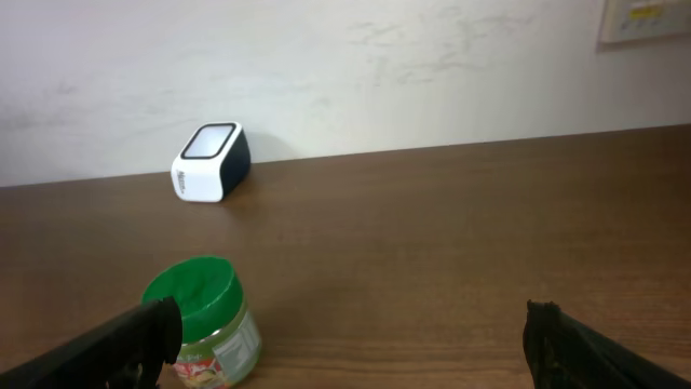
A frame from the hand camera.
The alignment correction needed for the jar near (221,340) in the tool frame is 8 cm to the left and 12 cm down.
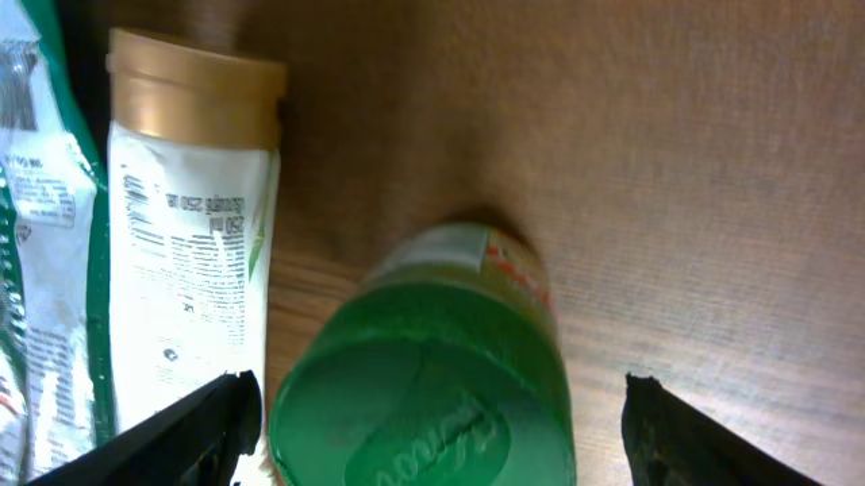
The alignment correction needed for the barcode near (152,242) in the tool frame is 9 cm to the left and 1 cm up.
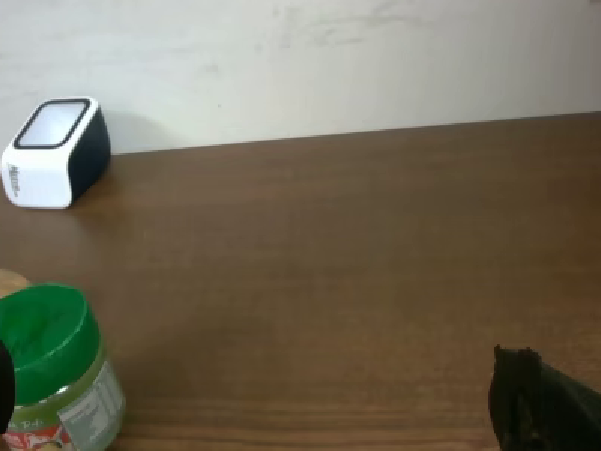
The alignment correction needed for the jar near (69,399) in the tool frame is 8 cm to the left and 12 cm down.
